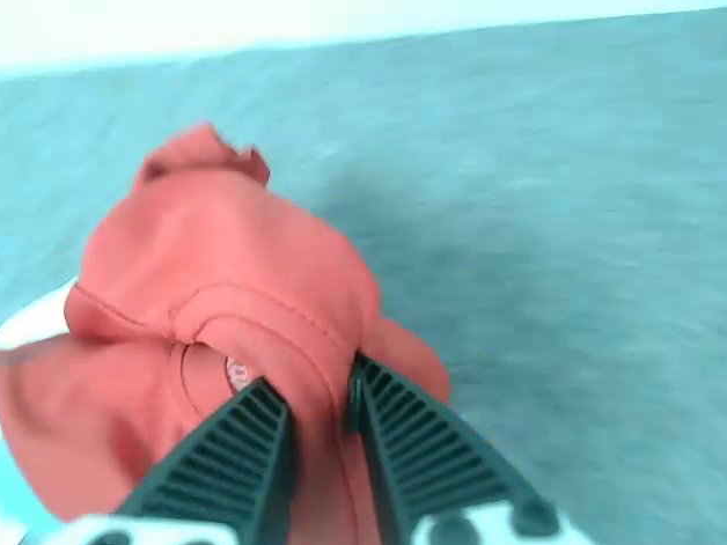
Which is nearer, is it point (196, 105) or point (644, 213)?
point (644, 213)

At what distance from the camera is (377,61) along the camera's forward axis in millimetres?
455

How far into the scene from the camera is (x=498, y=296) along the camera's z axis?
0.37m

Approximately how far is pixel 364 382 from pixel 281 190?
31.2cm

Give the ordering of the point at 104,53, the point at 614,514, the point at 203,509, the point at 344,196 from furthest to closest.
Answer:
the point at 104,53, the point at 344,196, the point at 614,514, the point at 203,509

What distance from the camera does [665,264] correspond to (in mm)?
366

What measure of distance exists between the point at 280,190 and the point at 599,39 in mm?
298

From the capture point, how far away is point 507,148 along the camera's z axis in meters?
0.41

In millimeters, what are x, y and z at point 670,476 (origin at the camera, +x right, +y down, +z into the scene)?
(185, 123, 315)

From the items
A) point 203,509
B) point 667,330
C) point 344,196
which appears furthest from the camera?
point 344,196

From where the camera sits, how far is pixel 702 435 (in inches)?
12.68

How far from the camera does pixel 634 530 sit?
0.30 metres

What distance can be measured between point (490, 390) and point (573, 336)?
0.07 metres

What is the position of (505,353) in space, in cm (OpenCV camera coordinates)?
(9.5, 5.4, 35.1)

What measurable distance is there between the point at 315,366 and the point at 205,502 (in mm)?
47

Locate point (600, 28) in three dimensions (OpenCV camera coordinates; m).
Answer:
(0.203, -0.209, 0.450)

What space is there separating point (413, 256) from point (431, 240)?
0.02 meters

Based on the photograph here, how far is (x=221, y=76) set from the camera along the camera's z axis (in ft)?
1.52

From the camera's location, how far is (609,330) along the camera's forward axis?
0.35 meters

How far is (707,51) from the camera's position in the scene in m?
0.43

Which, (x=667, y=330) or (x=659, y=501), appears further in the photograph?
(x=667, y=330)

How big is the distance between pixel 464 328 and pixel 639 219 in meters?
0.15

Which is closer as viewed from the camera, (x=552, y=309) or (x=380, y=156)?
(x=552, y=309)
